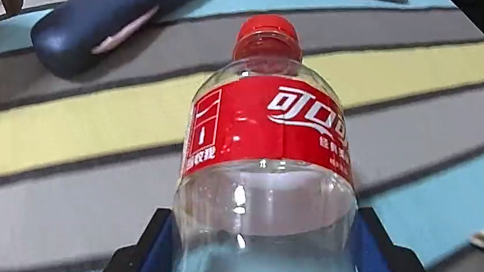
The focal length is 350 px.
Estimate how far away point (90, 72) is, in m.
0.193
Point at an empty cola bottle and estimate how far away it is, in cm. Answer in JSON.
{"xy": [268, 204], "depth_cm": 9.1}
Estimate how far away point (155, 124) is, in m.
0.177
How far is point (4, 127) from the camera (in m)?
0.159
